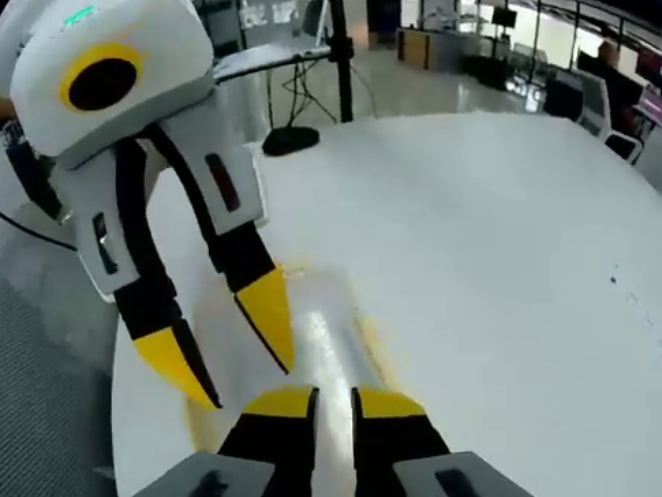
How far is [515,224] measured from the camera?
1.040ft

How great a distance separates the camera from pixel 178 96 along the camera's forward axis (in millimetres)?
87

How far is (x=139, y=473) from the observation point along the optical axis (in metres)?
0.147

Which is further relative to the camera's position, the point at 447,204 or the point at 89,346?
the point at 447,204

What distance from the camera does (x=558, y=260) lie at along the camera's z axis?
0.272m

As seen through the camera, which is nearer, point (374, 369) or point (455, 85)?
point (374, 369)

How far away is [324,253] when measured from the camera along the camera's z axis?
0.995ft

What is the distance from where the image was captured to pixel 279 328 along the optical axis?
12.2 cm

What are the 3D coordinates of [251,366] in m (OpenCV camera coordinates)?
(-0.066, 0.099, 0.222)

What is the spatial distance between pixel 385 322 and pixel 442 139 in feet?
1.289

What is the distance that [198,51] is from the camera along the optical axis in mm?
77

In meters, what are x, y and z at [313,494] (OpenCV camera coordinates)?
(-0.012, 0.171, 0.147)

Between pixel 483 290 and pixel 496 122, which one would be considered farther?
pixel 496 122

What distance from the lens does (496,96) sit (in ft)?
10.295

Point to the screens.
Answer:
[653,71]

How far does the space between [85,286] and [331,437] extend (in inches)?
12.42

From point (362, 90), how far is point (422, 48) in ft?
5.791

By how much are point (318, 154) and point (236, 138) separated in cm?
36.0
